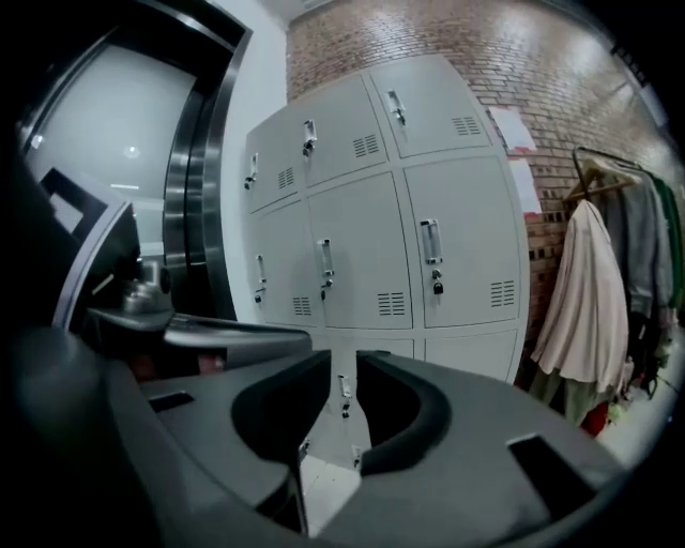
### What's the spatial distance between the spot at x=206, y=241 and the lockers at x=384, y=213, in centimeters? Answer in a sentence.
The vector from the spot at x=206, y=241 to the lockers at x=384, y=213 has a length of 60.8 centimeters.

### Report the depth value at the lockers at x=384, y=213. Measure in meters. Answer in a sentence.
The z-distance from the camera to the lockers at x=384, y=213 is 0.395 meters.

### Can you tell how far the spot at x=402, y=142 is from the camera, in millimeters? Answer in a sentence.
The distance between the lens and the spot at x=402, y=142 is 348 millimeters.

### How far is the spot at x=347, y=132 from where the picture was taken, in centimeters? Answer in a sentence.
Seen from the camera, the spot at x=347, y=132 lies at a depth of 39.6 centimeters.

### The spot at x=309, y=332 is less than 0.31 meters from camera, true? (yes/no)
no

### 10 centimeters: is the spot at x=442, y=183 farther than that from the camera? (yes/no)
yes

